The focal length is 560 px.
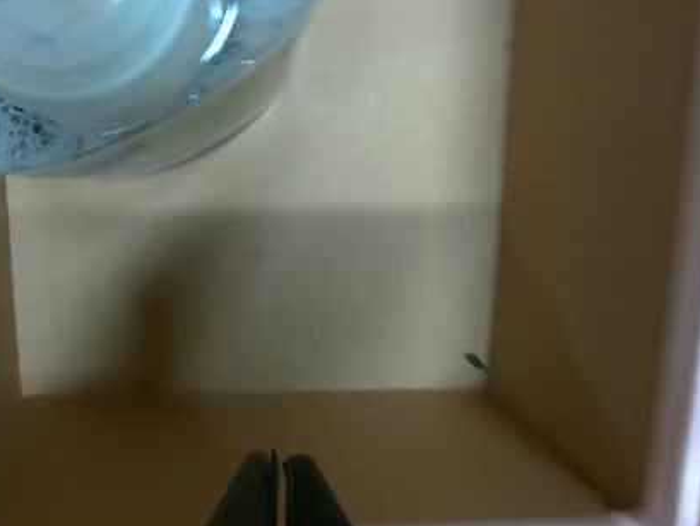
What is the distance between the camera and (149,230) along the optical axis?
197 millimetres

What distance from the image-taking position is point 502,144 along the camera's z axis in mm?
217

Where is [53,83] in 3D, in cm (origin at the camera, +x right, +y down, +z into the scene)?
(-4.2, -2.6, 7.5)

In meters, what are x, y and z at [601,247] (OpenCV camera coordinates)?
(0.069, -0.004, 0.162)

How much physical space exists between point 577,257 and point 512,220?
4.1cm

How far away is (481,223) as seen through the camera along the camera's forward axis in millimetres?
219

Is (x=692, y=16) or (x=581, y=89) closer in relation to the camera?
(x=692, y=16)

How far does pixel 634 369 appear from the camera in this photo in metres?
0.151

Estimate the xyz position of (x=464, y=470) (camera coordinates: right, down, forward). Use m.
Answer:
(0.033, 0.061, 0.166)

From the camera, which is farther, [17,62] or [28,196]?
[28,196]

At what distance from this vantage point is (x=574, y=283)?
175 millimetres

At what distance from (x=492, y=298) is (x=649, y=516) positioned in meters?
0.092

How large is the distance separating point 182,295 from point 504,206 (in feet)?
0.412

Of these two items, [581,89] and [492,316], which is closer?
[581,89]

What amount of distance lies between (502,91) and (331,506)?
0.180m

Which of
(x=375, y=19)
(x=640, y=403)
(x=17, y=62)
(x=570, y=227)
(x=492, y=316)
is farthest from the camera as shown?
(x=492, y=316)

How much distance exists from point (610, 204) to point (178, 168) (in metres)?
0.138

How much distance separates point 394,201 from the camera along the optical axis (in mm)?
212

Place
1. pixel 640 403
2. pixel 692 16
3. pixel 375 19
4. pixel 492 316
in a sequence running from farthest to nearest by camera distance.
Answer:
1. pixel 492 316
2. pixel 375 19
3. pixel 640 403
4. pixel 692 16

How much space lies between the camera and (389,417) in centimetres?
20.0

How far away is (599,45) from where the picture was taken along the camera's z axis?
0.517ft

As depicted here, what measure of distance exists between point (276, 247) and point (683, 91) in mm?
129

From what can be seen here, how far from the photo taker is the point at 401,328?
21.9 cm
